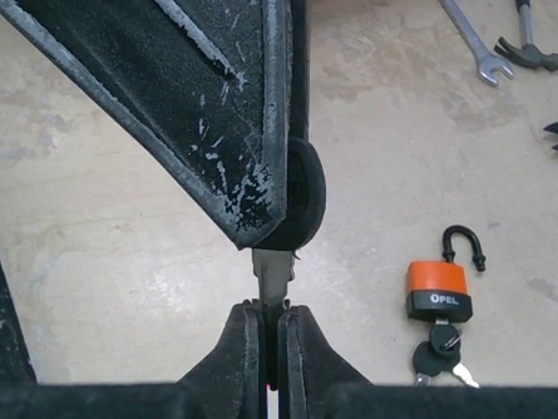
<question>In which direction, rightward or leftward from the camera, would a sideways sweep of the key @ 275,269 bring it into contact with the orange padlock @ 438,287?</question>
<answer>Rightward</answer>
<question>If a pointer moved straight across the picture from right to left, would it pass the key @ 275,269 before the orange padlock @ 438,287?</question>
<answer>No</answer>
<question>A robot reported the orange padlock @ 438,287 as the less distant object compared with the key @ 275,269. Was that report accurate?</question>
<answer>No</answer>
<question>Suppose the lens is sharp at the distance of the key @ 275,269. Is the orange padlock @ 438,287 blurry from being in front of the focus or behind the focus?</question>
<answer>Behind the focus</answer>
